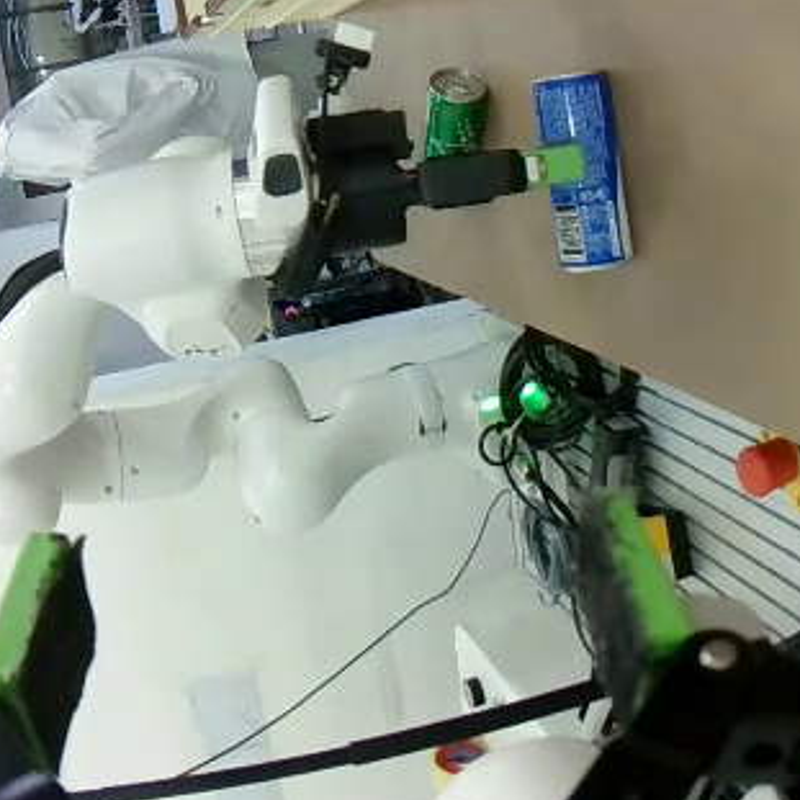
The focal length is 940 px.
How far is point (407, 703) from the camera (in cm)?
188.5
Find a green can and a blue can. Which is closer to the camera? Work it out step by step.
Green can: pixel (456, 119), depth ≈ 81.8 cm
Blue can: pixel (569, 104), depth ≈ 60.9 cm
Comparison: 60.9 < 81.8
Closer: blue can
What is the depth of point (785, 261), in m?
0.481
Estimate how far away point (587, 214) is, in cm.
61.7
